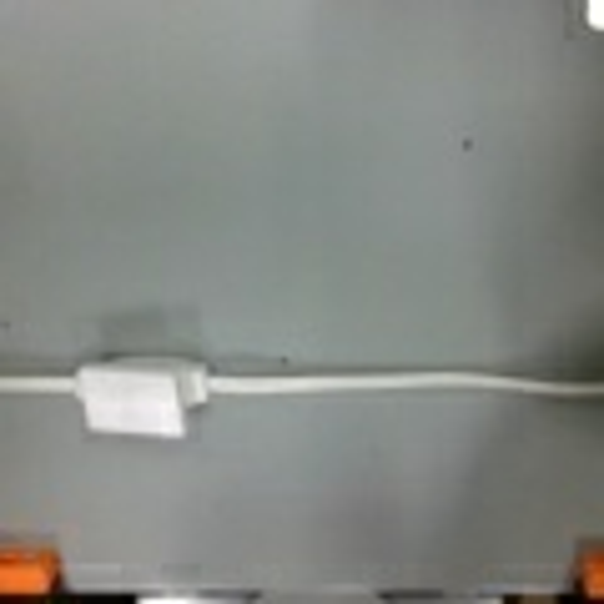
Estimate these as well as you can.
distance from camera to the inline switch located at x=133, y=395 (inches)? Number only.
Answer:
12.8
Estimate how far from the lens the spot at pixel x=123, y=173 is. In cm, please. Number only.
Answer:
31.6
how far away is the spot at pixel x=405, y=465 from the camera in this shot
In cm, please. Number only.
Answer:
36.6
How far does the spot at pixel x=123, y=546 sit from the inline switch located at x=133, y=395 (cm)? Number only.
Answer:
10.3
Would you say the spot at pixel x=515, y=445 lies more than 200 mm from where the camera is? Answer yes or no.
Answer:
Yes.
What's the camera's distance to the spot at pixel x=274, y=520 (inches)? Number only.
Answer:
14.9
